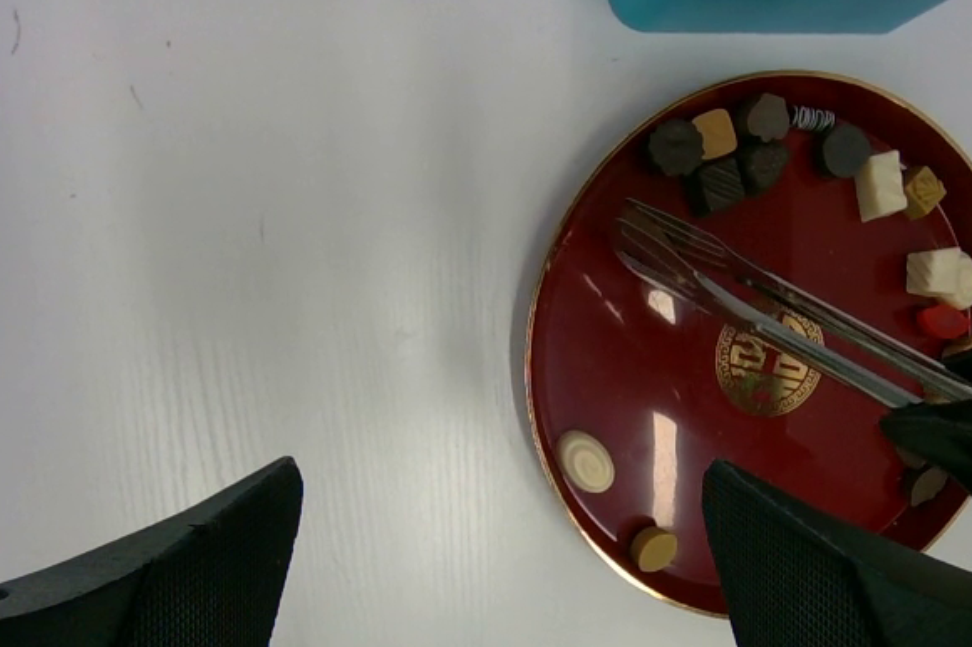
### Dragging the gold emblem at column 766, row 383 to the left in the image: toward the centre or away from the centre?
Toward the centre.

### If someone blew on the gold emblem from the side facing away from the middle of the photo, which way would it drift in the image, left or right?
Left.

